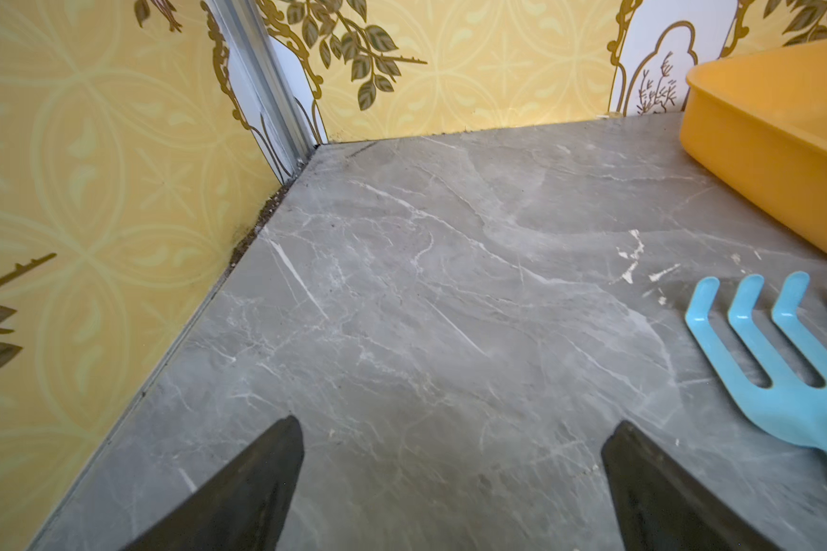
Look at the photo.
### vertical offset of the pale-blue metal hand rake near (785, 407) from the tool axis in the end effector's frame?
Down by 5.3 cm

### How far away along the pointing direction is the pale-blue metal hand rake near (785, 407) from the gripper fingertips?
5.3 cm

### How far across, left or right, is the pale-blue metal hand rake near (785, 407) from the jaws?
Right by 17.7 cm

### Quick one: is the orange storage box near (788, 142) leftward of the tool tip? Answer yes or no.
No

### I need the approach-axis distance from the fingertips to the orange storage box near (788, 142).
17.4 cm

